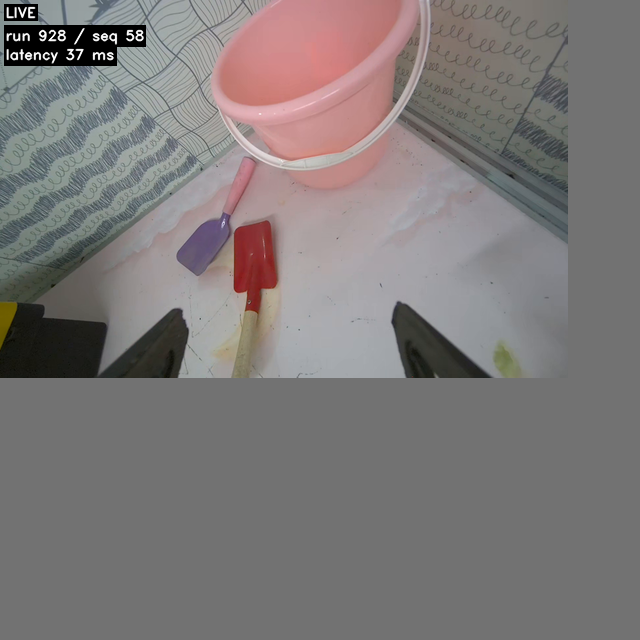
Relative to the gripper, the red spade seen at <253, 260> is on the left.
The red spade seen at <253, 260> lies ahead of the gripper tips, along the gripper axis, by 184 millimetres.
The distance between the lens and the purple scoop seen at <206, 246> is 364 millimetres.
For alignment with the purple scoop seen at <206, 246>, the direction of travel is left.
